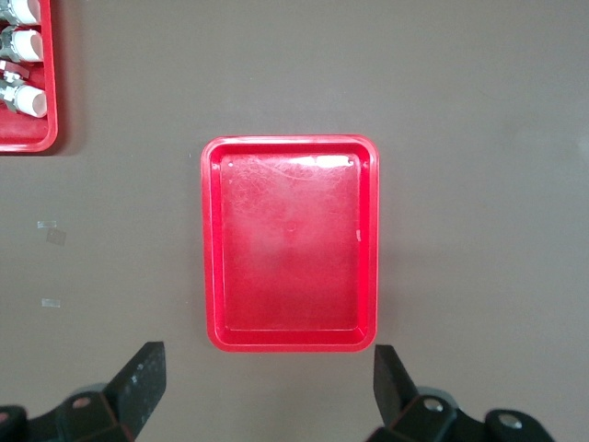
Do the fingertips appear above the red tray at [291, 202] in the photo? No.
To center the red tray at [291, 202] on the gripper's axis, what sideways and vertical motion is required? About 0.6 centimetres to the right and 4.5 centimetres up.
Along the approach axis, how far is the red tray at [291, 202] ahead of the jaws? 40.8 centimetres ahead.
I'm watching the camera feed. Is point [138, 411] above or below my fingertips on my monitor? Point [138, 411] appears below the fingertips in the image.
